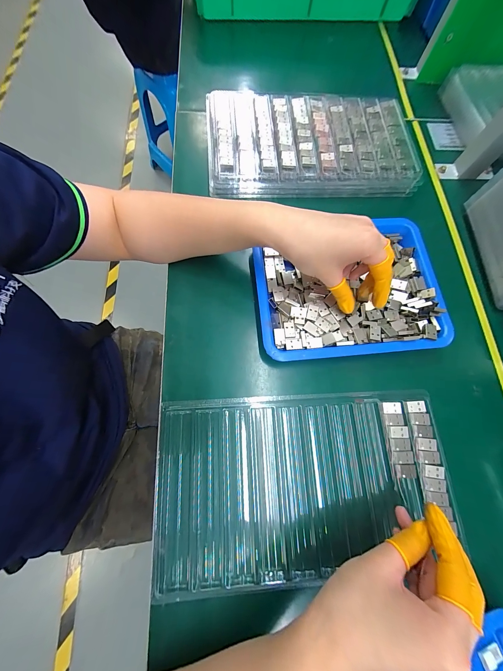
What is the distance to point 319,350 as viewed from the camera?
0.261 meters

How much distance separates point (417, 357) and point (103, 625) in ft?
4.021

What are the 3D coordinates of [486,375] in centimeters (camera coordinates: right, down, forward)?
(27.5, 4.7, 28.5)

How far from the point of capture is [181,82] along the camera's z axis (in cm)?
40.1

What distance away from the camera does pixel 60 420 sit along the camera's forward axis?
272 mm

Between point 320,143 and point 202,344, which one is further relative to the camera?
point 320,143

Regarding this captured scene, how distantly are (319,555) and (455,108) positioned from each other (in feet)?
2.503

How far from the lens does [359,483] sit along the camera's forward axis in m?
0.248

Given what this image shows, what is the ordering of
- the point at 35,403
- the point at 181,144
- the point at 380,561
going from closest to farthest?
1. the point at 380,561
2. the point at 35,403
3. the point at 181,144

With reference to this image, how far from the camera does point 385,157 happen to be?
0.343 m

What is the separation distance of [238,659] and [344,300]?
1.004 ft

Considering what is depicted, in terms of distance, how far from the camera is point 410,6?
465mm

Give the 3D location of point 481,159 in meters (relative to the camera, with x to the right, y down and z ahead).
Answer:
(0.326, -0.250, 0.346)

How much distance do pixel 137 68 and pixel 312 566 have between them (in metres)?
1.426

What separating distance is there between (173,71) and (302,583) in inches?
51.02

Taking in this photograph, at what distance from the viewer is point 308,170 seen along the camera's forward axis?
1.095ft

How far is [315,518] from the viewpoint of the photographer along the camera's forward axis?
0.240 metres

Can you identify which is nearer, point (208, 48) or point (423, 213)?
point (423, 213)

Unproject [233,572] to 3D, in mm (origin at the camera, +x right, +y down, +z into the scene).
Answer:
(-16, 211, 216)

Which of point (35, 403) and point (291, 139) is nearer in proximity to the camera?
point (35, 403)

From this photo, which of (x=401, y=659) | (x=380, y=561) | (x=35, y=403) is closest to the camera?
(x=401, y=659)

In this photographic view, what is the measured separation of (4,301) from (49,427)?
0.454 ft

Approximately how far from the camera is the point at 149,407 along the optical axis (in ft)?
1.387
